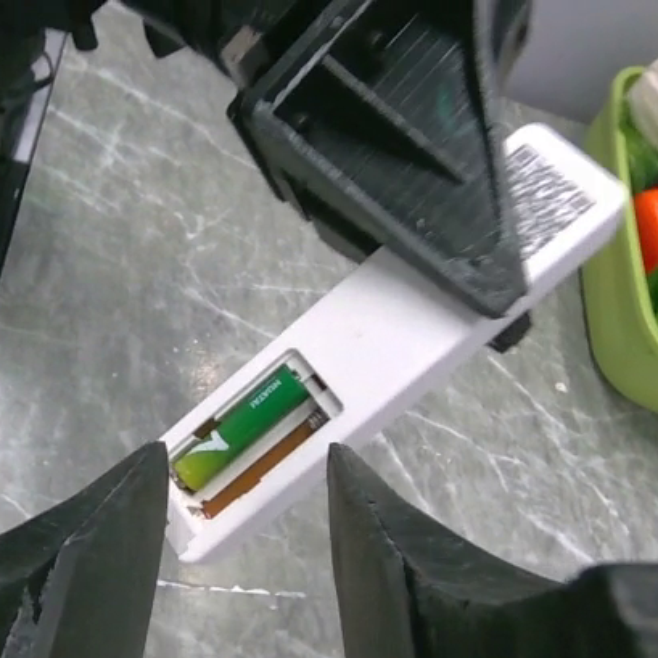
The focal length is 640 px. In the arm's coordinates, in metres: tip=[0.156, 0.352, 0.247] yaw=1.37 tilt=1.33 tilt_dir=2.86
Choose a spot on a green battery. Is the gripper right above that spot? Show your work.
Green battery: at (282, 393)
Spot straight below the gripper: (220, 488)
Error right in the image ≈ 0.013 m
Error up in the image ≈ 0.024 m
Image right, in the arm's axes = (cos(yaw), sin(yaw)) = (cos(1.37), sin(1.37)) = (0.199, 0.980)
Image up, in the arm's axes = (-sin(yaw), cos(yaw)) = (-0.980, 0.199)
Move = error right × image right + error up × image up = 0.013 × (0.199, 0.980) + 0.024 × (-0.980, 0.199) = (-0.021, 0.018) m
New position = tip + move = (0.156, 0.352) + (-0.021, 0.018) = (0.135, 0.370) m
Distance to move = √((-0.021)² + 0.018²) = 0.028 m
Lined up (within 0.02 m)? 0.028 ≥ 0.02, so no
